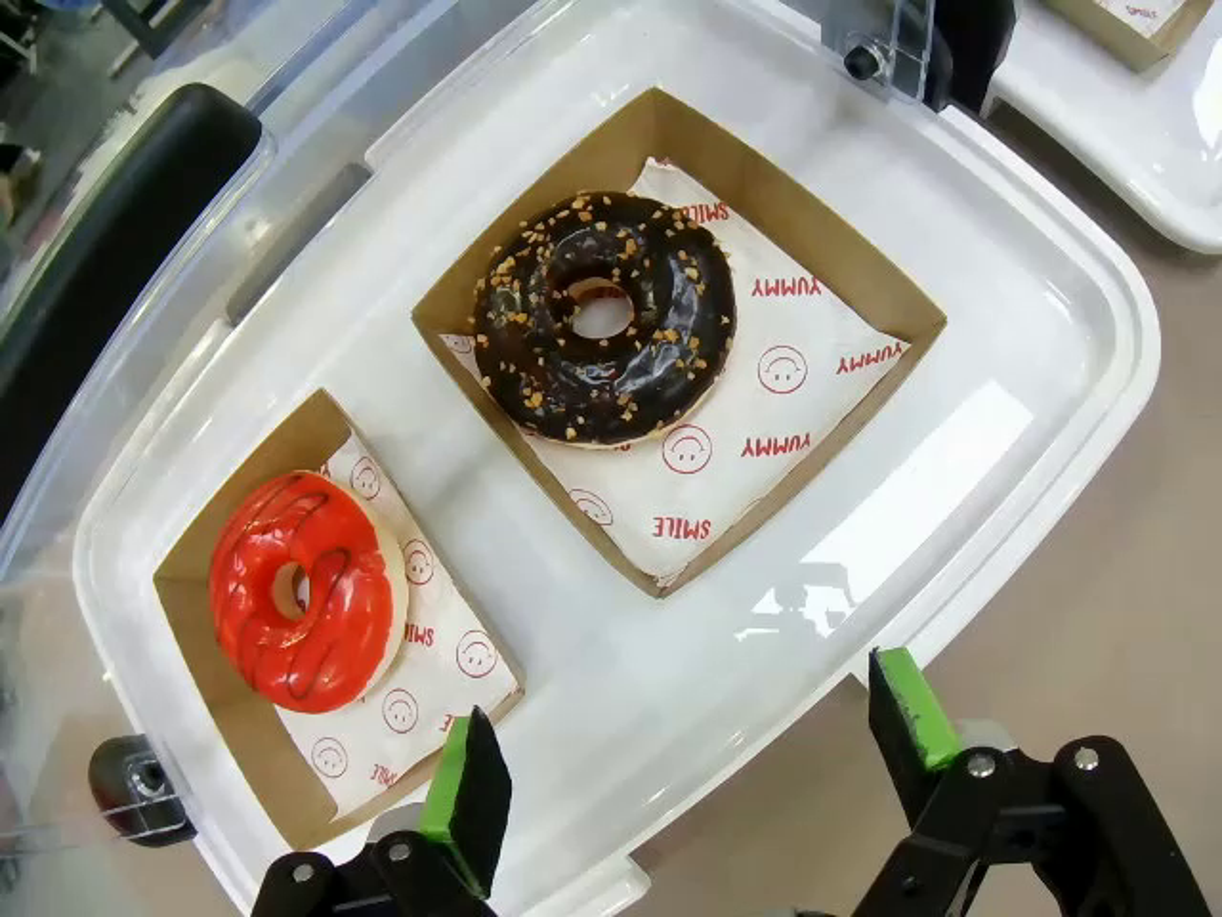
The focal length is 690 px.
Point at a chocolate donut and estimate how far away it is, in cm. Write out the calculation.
Pixel: (579, 390)
Edge pixels: (474, 318), (734, 318)
Apparent size = 734 - 474 = 260 px
Real size ≈ 8.9 cm
Distance from the camera = focal length · real size / apparent size = 690 · 8.9 / 260 = 23.6 cm
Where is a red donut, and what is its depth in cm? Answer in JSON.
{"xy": [312, 660], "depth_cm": 23.6}
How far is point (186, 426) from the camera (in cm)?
30.5
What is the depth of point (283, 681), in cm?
23.7
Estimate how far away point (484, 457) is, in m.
0.263
